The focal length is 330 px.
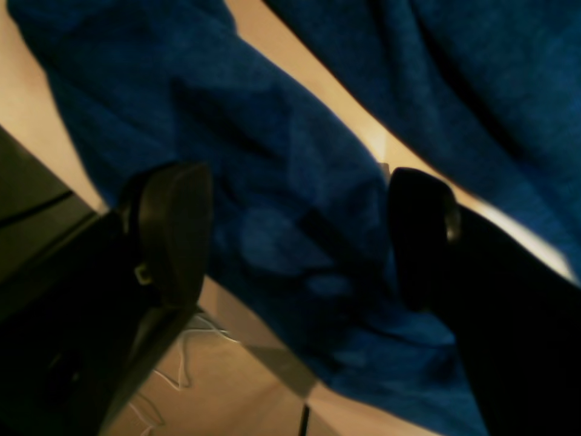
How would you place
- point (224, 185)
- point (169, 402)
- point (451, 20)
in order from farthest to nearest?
point (169, 402)
point (224, 185)
point (451, 20)

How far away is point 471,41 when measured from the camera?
9.5 centimetres

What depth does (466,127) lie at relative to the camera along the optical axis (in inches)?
4.15

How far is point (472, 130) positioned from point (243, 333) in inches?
4.83

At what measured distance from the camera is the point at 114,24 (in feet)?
0.374

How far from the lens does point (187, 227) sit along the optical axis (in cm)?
8.5

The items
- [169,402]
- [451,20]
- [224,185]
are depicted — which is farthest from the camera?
[169,402]

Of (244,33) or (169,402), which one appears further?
(169,402)

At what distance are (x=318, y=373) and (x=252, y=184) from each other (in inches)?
3.55

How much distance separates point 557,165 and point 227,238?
0.379 ft

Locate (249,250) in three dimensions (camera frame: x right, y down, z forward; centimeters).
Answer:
(-1.6, 1.3, 13.1)

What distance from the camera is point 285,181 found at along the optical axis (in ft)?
0.394

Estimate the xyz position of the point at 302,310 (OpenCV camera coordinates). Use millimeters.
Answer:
(5, 39, 138)

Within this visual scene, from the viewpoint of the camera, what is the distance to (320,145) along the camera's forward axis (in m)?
0.115

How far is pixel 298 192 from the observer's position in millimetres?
121

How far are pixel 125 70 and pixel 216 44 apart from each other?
0.113 feet

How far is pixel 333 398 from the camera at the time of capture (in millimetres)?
157

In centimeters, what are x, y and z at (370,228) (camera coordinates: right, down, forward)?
(2.9, 0.4, 12.1)

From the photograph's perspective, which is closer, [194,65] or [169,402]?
[194,65]

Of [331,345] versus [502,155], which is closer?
[502,155]

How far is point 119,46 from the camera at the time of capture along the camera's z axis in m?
0.115

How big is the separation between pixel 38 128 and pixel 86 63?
3.9 cm

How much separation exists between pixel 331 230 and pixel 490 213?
56 mm
